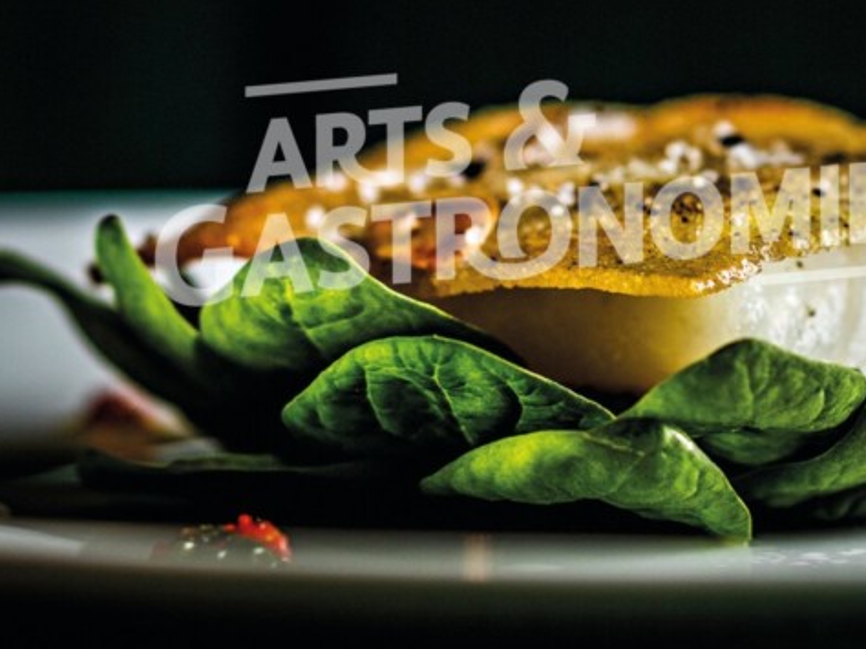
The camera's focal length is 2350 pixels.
Distance of the white fish fillet from the lens (inches)? Roughly is fine.
=> 12 inches.
Depth reading at the green leaf at column 603, row 474 (inches)? Roughly is fine.
=> The green leaf at column 603, row 474 sits about 11 inches away.
